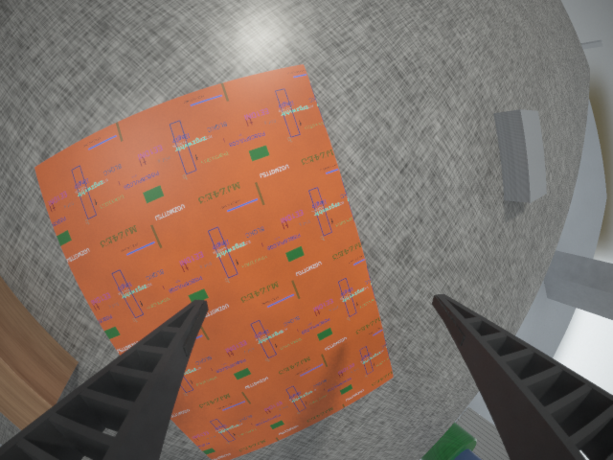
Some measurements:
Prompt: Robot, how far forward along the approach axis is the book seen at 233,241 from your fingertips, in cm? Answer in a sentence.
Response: In the gripper's forward direction, the gap from the tips to the book seen at 233,241 measures 4.3 centimetres.

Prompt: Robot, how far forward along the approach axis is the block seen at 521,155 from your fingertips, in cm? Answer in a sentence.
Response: In the gripper's forward direction, the gap from the tips to the block seen at 521,155 measures 12.5 centimetres.

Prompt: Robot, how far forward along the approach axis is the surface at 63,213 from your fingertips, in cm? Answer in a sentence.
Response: In the gripper's forward direction, the gap from the tips to the surface at 63,213 measures 1.7 centimetres.

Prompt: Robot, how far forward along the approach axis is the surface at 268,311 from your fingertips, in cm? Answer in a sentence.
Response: In the gripper's forward direction, the gap from the tips to the surface at 268,311 measures 4.1 centimetres.

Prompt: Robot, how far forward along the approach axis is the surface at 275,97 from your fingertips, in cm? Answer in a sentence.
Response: In the gripper's forward direction, the gap from the tips to the surface at 275,97 measures 6.7 centimetres.

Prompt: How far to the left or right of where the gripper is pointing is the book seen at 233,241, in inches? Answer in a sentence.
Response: The TCP must translate sideways to align with the book seen at 233,241, by 1.8 inches to the left.

